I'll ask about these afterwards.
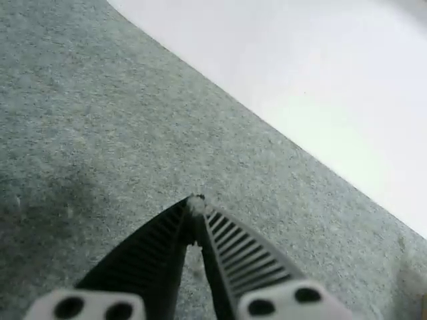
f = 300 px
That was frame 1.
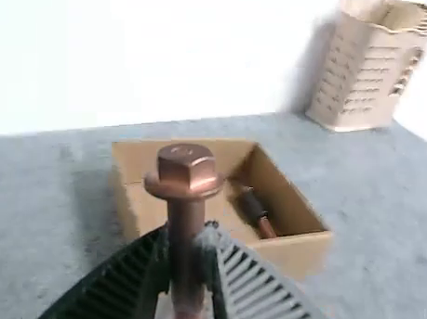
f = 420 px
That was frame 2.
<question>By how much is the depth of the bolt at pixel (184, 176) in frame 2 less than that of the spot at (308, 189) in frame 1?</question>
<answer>29.9 cm</answer>
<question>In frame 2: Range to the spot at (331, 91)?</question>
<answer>65.7 cm</answer>
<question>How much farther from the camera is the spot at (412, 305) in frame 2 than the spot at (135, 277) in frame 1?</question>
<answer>27.6 cm</answer>
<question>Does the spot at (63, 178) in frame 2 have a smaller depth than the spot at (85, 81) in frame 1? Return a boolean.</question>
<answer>False</answer>
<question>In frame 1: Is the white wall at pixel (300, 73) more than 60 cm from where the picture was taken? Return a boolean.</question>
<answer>False</answer>
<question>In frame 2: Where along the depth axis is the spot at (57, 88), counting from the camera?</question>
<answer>47.3 cm</answer>
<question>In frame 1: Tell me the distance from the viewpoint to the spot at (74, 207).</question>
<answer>23.7 cm</answer>
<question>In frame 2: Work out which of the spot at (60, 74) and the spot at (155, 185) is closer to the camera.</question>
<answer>The spot at (155, 185)</answer>
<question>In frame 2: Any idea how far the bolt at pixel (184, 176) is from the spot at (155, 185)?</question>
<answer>0.8 cm</answer>
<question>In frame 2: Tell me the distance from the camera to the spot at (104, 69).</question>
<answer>49.1 cm</answer>
